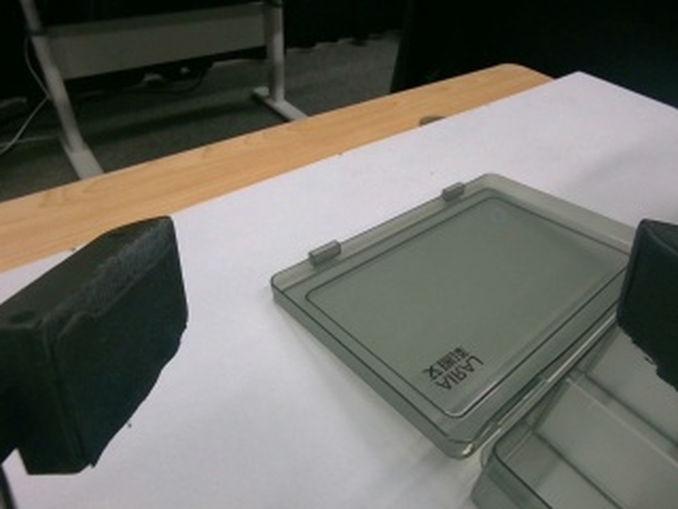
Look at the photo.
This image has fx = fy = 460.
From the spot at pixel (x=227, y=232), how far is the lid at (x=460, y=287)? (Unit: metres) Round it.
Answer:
0.15 m
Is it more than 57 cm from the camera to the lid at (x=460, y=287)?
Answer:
no
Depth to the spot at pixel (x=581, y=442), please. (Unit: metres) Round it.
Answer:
0.18 m
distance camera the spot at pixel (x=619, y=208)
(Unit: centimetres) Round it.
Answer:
35 cm
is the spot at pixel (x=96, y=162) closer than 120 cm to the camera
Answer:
no
